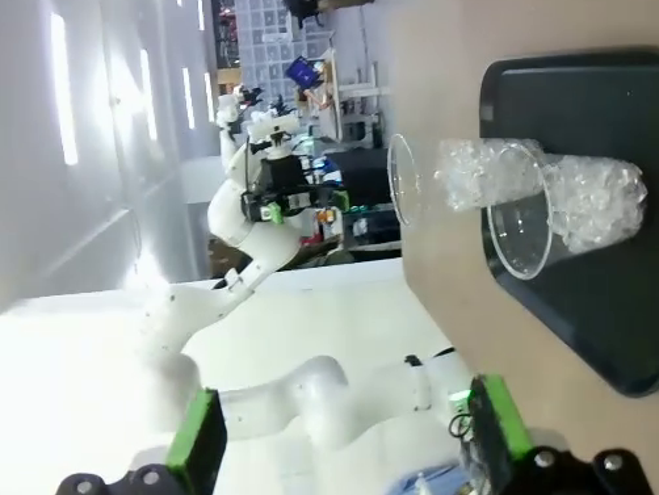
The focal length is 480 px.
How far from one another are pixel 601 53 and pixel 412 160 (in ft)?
1.944

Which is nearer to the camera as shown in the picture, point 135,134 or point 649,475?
point 649,475

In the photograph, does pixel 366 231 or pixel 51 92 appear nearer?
pixel 51 92

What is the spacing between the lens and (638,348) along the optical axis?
1.042ft

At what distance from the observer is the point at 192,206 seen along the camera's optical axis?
603.9 centimetres

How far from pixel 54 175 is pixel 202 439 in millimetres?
3199

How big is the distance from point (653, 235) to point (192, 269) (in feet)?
20.267

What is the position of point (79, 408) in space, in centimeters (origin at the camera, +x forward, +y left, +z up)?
(201.5, 123.6, -80.6)

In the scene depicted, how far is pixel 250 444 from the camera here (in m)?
2.222

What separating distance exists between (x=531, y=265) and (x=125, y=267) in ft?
13.246

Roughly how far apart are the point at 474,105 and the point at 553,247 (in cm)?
36.2

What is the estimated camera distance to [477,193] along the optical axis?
41.9cm

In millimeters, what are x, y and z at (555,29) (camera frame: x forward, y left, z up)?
(370, -212, 201)

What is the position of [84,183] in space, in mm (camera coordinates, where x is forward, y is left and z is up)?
(3201, 1844, 487)

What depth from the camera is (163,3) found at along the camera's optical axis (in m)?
5.247

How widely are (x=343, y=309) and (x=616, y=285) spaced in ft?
5.372

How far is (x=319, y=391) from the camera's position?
2.975 ft

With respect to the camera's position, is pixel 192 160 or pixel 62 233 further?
pixel 192 160

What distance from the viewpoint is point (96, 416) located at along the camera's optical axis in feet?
6.694

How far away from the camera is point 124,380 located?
2.005 m

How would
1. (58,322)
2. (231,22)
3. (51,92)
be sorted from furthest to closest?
(231,22)
(51,92)
(58,322)

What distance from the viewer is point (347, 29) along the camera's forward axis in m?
5.197

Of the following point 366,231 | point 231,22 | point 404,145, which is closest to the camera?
point 404,145
